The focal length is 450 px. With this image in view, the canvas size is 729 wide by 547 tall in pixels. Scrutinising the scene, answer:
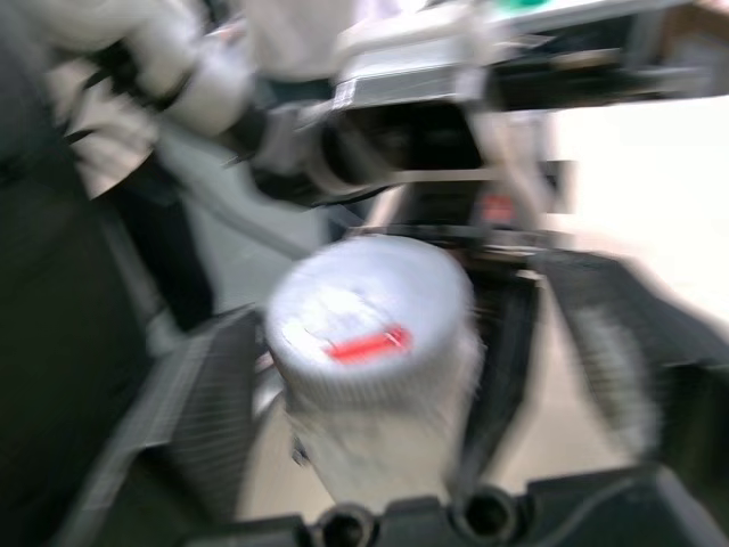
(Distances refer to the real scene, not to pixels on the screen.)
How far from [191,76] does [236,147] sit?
0.06 m

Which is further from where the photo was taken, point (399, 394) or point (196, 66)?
point (196, 66)

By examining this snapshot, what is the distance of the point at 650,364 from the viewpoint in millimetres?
64

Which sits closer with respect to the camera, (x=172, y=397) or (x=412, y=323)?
(x=172, y=397)

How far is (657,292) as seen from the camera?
0.239 feet

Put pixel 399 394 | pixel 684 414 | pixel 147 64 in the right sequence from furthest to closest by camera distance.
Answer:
1. pixel 147 64
2. pixel 399 394
3. pixel 684 414

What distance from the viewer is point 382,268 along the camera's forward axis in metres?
0.11

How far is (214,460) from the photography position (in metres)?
0.07

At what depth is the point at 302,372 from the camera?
3.32 inches

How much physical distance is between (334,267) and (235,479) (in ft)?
0.17

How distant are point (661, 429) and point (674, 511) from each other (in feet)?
0.07

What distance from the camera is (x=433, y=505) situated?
0.05m

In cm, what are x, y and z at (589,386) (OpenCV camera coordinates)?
(3.8, 1.9, 7.4)

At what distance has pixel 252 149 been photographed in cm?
32.7

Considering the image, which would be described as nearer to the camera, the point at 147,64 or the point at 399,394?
the point at 399,394

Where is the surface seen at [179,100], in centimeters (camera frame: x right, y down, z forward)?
(-11.3, -10.9, 28.0)

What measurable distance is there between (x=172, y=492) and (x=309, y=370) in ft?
0.10

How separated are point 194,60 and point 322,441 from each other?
0.842ft

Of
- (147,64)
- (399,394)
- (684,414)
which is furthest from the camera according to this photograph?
(147,64)

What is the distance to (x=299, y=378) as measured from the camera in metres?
0.09

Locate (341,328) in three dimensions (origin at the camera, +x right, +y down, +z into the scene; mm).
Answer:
(-4, 11, 93)

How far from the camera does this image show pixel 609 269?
0.08 meters
